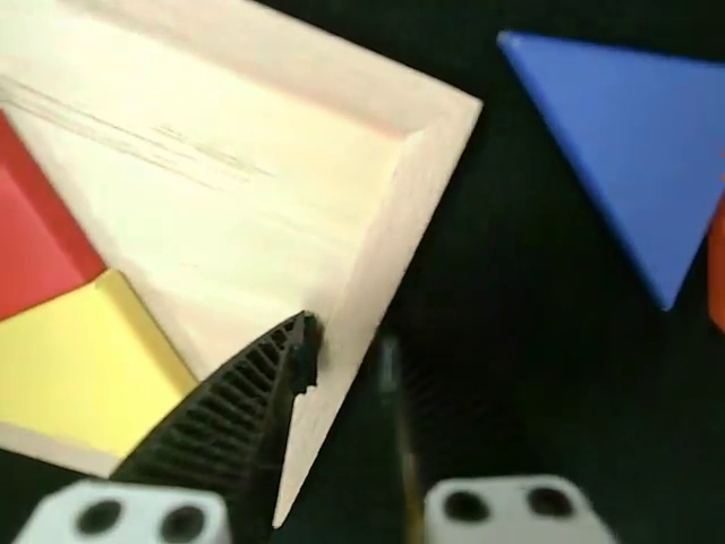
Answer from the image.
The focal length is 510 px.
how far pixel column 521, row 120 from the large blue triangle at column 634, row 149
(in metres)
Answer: 0.022 meters
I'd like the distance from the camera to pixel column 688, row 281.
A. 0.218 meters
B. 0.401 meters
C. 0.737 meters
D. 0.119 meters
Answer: D
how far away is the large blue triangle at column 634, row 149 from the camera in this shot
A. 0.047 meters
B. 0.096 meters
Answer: B
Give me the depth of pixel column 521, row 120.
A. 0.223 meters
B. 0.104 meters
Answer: B
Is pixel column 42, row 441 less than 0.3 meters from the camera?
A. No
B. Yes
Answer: B
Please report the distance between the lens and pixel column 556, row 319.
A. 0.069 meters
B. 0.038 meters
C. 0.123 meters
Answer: C
